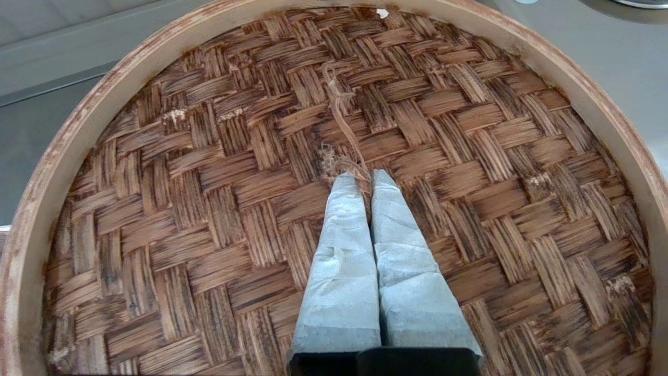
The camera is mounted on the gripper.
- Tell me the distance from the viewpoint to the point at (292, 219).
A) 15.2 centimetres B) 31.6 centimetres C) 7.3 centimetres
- A)
